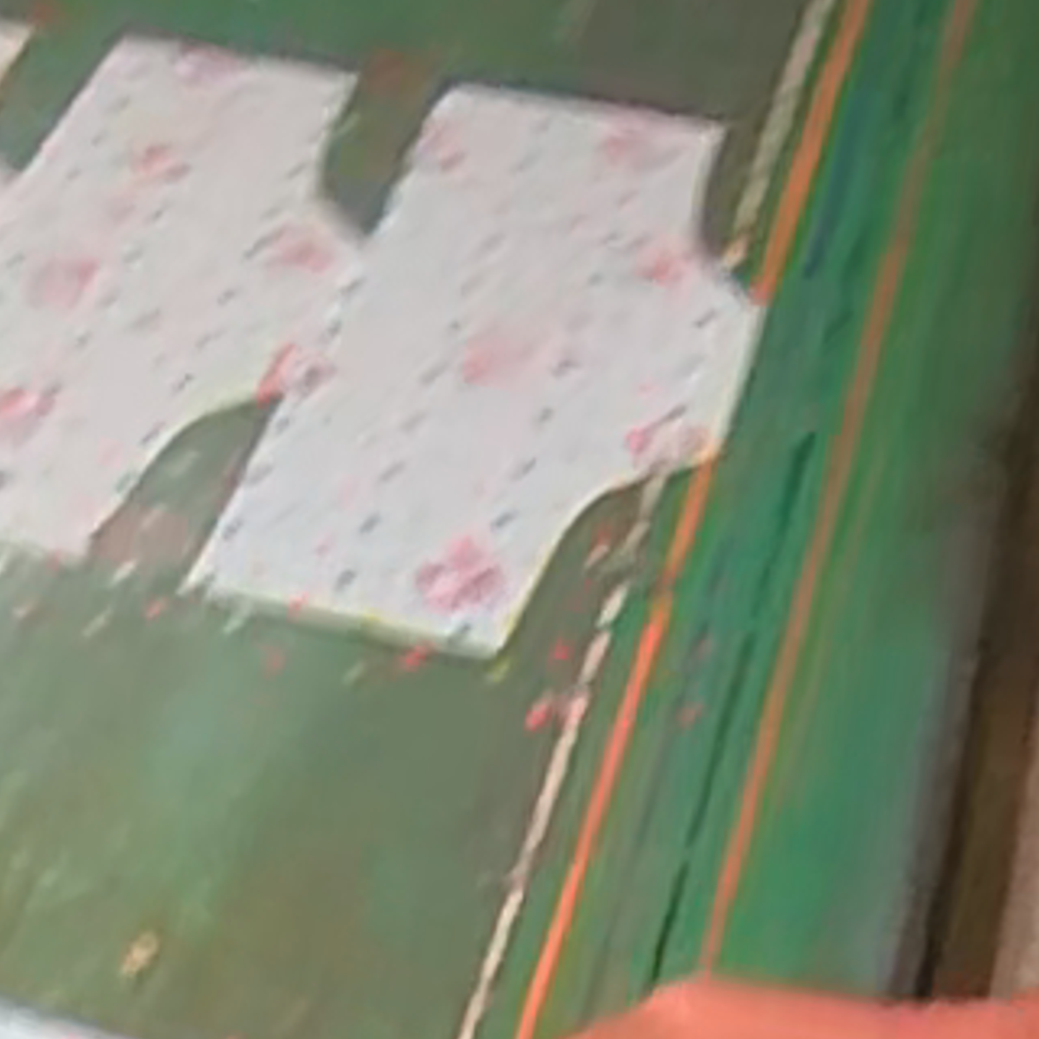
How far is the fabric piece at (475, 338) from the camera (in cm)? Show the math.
Opposite edges: (667, 117), (391, 639)
Physical size ≈ 23.2 cm
Apparent size = √((667 - 391)² + (639 - 117)²) = 590 px
Focal length ≈ 2040 px
Distance from the camera = focal length · physical size / apparent size = 2040 · 23.2 / 590 = 80.2 cm
